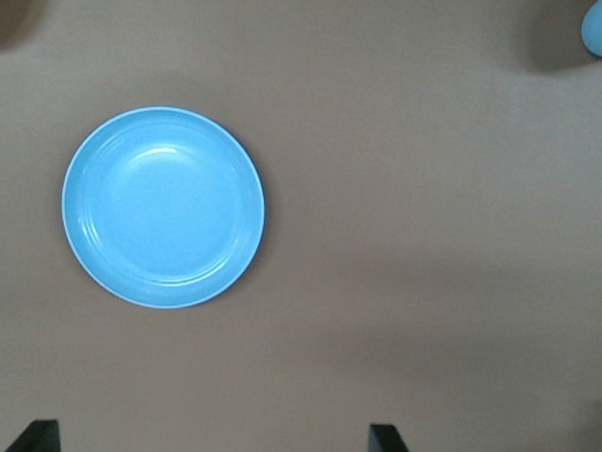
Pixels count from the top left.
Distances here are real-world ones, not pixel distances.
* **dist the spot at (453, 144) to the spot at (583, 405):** 32.8 centimetres.
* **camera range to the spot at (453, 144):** 53.9 centimetres.
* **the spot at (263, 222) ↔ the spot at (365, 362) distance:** 19.2 centimetres.
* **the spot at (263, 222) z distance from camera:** 52.0 centimetres.
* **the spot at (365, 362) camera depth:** 57.1 centimetres.
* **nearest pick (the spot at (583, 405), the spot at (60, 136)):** The spot at (60, 136).
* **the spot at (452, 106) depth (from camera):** 53.2 centimetres.
